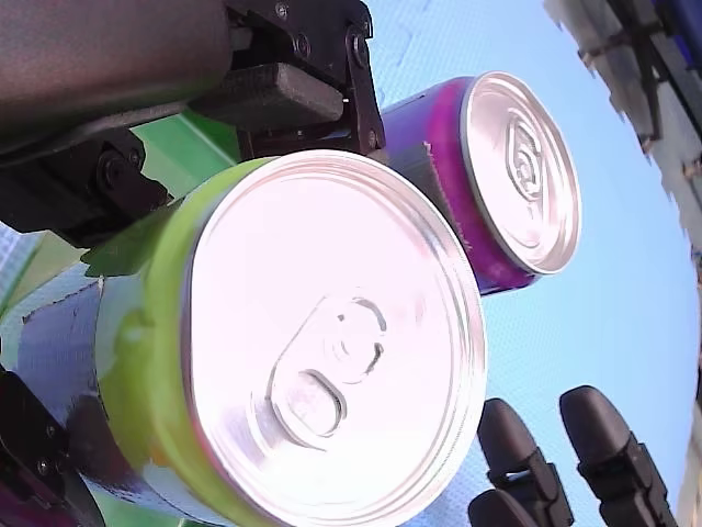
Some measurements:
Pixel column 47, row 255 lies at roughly 9.2 inches from the camera.
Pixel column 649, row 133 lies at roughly 74.9 inches from the camera.
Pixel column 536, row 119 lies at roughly 7.4 inches from the camera.
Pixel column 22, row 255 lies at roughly 8.9 inches from the camera.
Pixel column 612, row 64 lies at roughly 72.6 inches from the camera.
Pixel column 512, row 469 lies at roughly 12.2 inches from the camera.
